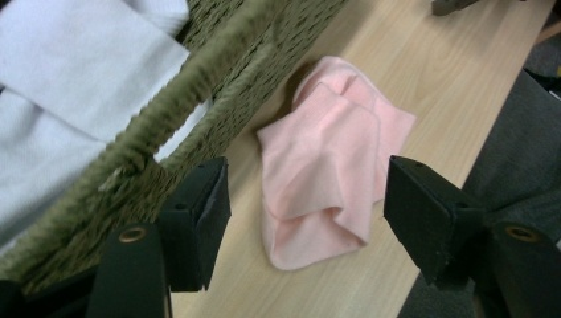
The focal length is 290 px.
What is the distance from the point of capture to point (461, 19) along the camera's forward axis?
27.8cm

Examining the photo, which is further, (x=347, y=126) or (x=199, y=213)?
(x=347, y=126)

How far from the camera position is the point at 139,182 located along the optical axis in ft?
0.33

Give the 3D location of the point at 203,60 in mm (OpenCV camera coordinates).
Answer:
(-24, -31, 89)

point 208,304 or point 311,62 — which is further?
point 311,62

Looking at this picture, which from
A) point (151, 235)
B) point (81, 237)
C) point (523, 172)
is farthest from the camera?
point (523, 172)

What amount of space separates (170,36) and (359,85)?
0.14m

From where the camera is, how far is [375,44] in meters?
0.25

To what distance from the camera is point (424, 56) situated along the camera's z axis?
260 mm

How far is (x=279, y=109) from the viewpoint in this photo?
0.725 ft

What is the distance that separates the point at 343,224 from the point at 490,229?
5.66 inches

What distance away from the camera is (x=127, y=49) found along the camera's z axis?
0.18 metres

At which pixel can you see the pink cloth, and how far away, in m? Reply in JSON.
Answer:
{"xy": [324, 164], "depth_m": 0.211}

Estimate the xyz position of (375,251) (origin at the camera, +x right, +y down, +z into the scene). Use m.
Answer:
(0.070, 0.068, 0.213)

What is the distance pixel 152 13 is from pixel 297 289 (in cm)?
21.5

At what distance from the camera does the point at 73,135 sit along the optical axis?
0.541 ft

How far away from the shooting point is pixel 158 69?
0.610ft

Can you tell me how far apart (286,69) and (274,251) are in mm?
128
